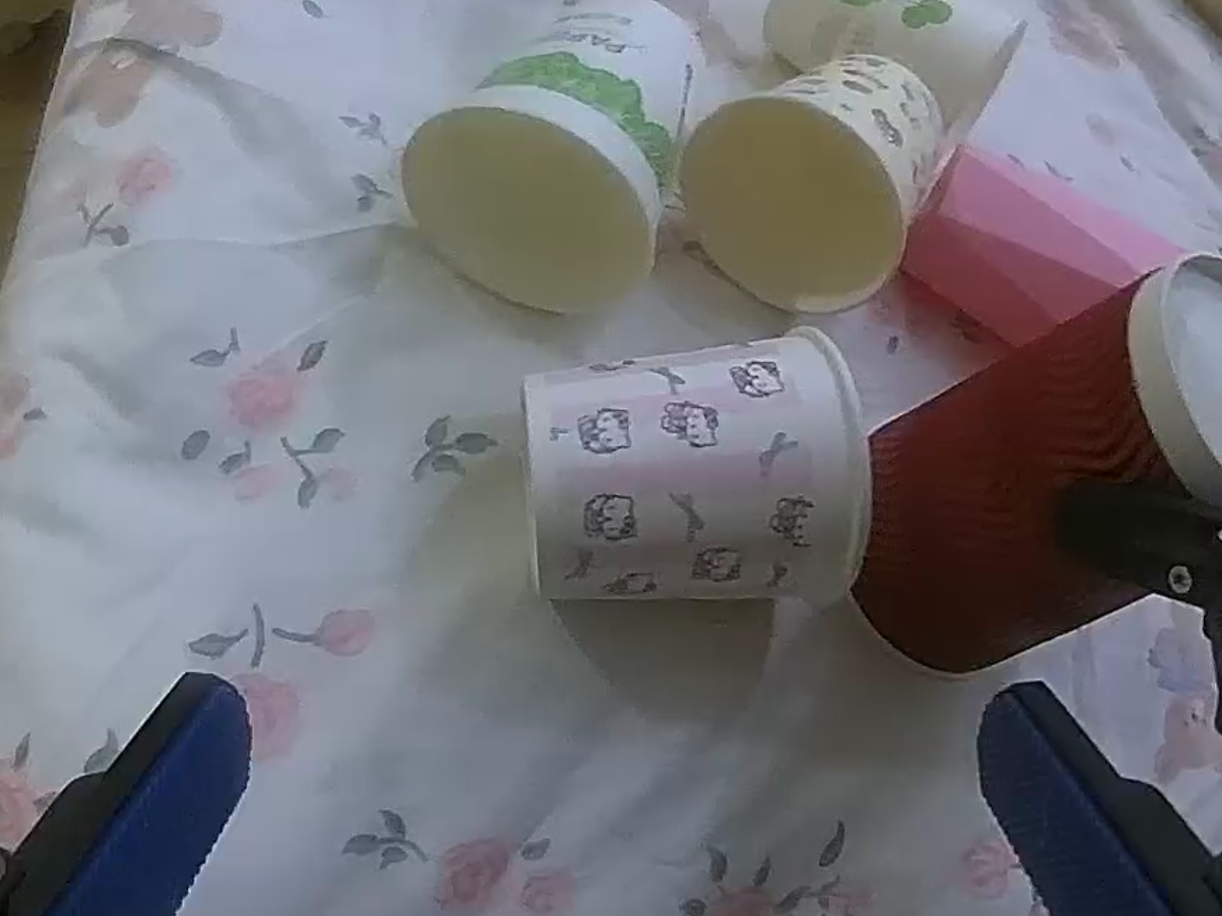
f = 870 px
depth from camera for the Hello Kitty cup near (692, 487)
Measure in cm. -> 18.2 centimetres
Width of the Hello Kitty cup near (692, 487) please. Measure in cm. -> 7.4 centimetres
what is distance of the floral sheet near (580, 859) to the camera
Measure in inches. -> 7.6 inches
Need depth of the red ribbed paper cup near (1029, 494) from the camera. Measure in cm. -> 17.6 centimetres
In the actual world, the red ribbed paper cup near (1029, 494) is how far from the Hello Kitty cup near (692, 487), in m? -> 0.076 metres
